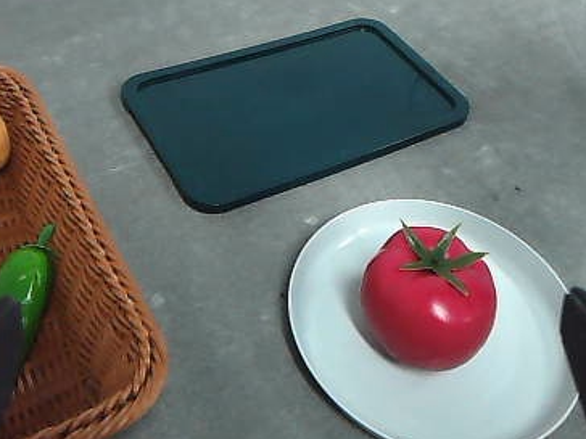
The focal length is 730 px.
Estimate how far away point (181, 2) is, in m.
0.720
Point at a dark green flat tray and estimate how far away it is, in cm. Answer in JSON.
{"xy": [292, 110], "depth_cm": 61.0}
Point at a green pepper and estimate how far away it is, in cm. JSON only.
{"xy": [23, 278], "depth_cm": 41.5}
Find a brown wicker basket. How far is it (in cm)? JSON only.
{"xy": [115, 306], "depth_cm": 39.1}
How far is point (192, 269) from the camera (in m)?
0.485
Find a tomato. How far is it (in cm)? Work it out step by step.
Location: (429, 299)
Edges: (368, 263), (486, 335)
Size in pixels = sqrt((486 - 368)**2 + (335 - 263)**2) = 138 px
True size ~ 7.8 cm
Distance = focal length * true size / size in pixels = 730 * 7.8 / 138 = 41.3 cm
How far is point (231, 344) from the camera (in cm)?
44.8
